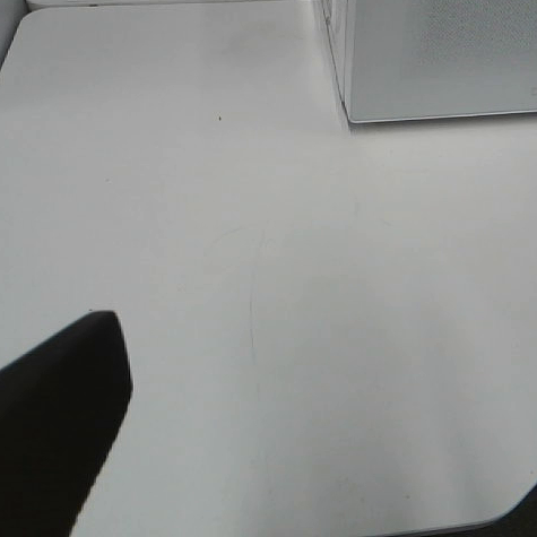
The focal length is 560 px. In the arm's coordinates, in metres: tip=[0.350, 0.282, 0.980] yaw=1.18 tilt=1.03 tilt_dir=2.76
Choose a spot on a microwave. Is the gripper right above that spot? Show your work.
Microwave: pixel (414, 55)
Where the gripper would land: below the picture
Gap right in the picture ≈ 0.060 m
Gap up in the picture ≈ 0.373 m
Picture right, in the arm's axes = (cos(yaw), sin(yaw)) = (cos(1.18), sin(1.18)) = (0.381, 0.925)
Picture up, in the arm's axes = (-sin(yaw), cos(yaw)) = (-0.925, 0.381)
Move = gap right × picture right + gap up × picture up = 0.060 × (0.381, 0.925) + 0.373 × (-0.925, 0.381) = (-0.322, 0.198) m
Goal = tip + move = (0.350, 0.282) + (-0.322, 0.198) = (0.028, 0.480) m
Distance to move = √((-0.322)² + 0.198²) = 0.378 m
Lined up (within 0.02 m)? 0.378 ≥ 0.02, so no
